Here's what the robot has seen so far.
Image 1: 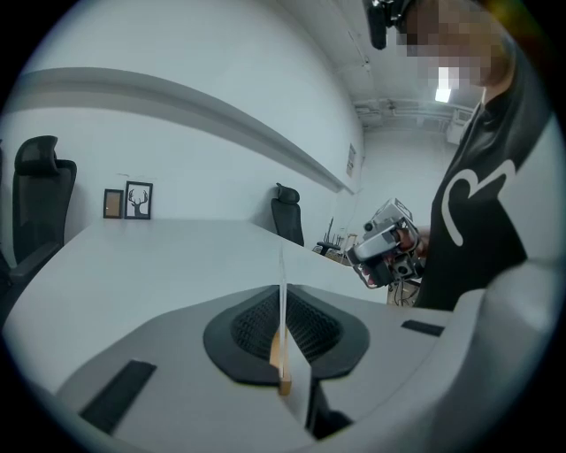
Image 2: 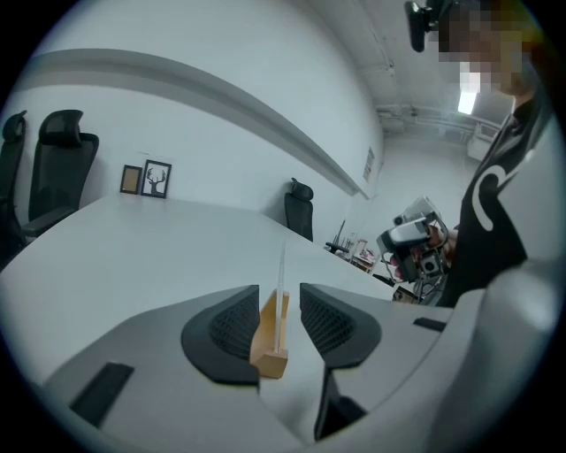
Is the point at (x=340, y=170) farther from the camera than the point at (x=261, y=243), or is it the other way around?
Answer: I'd go with the point at (x=340, y=170).
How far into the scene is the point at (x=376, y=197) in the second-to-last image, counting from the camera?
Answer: Approximately 218.5 centimetres.
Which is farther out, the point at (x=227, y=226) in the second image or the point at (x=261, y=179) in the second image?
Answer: That would be the point at (x=261, y=179) in the second image.
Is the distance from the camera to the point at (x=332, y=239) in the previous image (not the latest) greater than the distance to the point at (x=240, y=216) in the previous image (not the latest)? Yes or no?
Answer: yes
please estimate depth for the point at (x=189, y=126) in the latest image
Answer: The point at (x=189, y=126) in the latest image sits about 55.9 centimetres away.
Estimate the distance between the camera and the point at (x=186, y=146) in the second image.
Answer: The point at (x=186, y=146) in the second image sits about 59.5 centimetres away.
